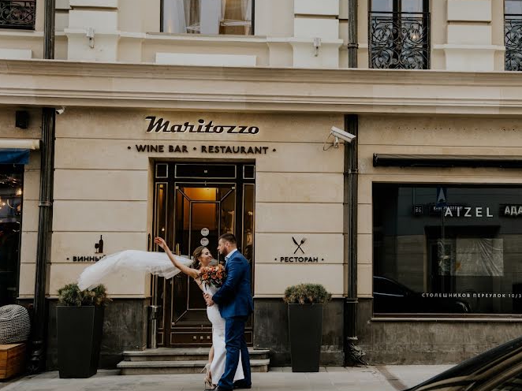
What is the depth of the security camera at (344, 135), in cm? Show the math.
Opposite edges: (330, 129), (354, 139)
Real span ≈ 42.9 cm
Apparent span = √((354 - 330)² + (139 - 129)²) = 26 px
Focal length ≈ 620 px
Depth = focal length · real span / apparent span = 620 · 42.9 / 26 = 1023.0 cm
